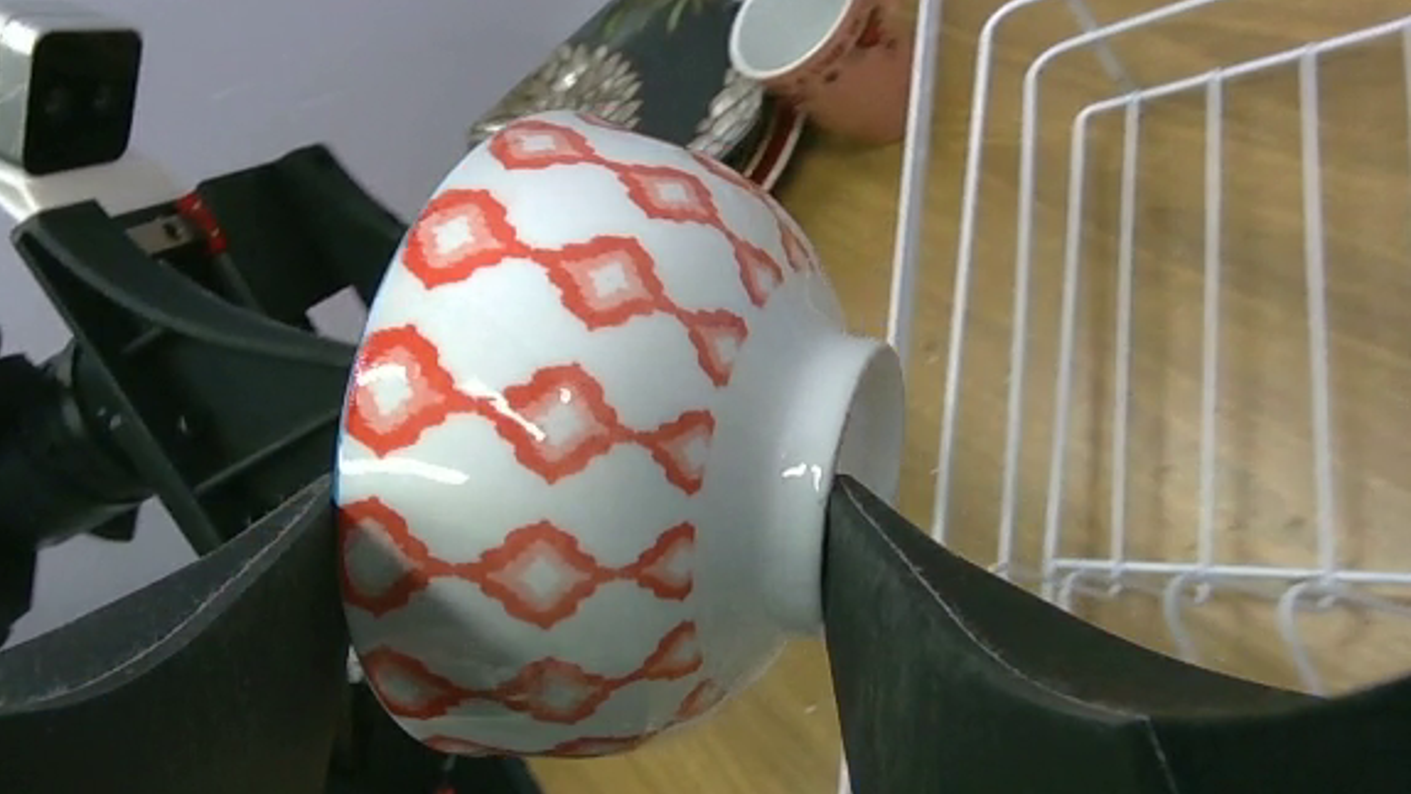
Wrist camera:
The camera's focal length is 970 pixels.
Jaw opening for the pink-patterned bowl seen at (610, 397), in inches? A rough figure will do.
3in
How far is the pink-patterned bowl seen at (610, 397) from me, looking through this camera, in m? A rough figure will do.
0.12m
